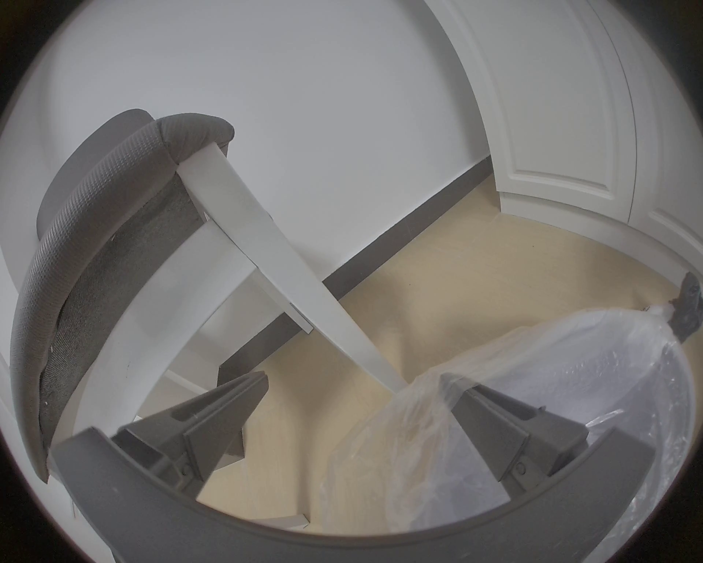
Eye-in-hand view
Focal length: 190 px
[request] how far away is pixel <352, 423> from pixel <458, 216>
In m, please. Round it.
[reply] around 0.73 metres
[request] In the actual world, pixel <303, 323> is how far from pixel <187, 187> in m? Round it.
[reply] around 0.53 metres
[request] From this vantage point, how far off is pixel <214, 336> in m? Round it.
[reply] around 0.49 metres
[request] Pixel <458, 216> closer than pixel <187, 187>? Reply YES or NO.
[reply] NO
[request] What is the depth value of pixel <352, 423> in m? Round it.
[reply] around 0.32 metres
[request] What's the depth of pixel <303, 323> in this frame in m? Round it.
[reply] around 0.56 metres
